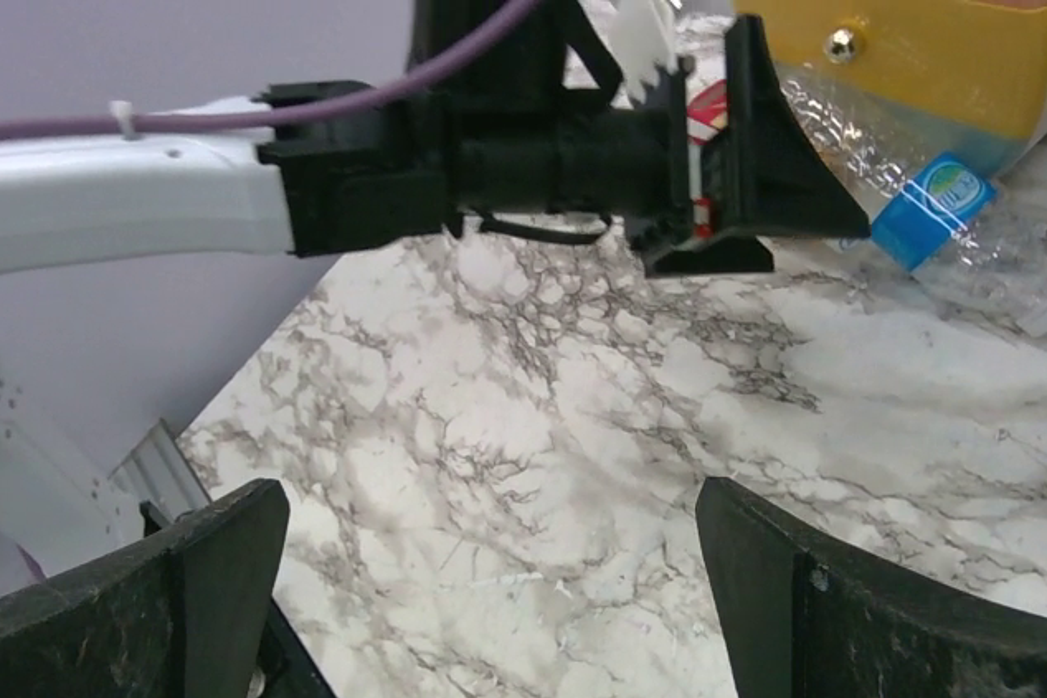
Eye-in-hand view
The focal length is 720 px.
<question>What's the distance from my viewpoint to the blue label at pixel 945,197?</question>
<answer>41.5 centimetres</answer>
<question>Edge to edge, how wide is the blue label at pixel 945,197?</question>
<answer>4.0 centimetres</answer>
